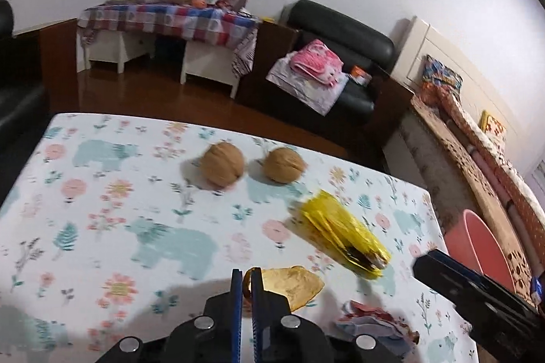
the walnuts how wide
Reply in plain English.
Somewhere near 0.037 metres.
How far does the camera sit from the walnuts? Reply in plain English.
Somewhere near 0.186 metres.
For this photo, is the yellow wrapper or the peel closer to the camera? Reply in plain English.
the peel
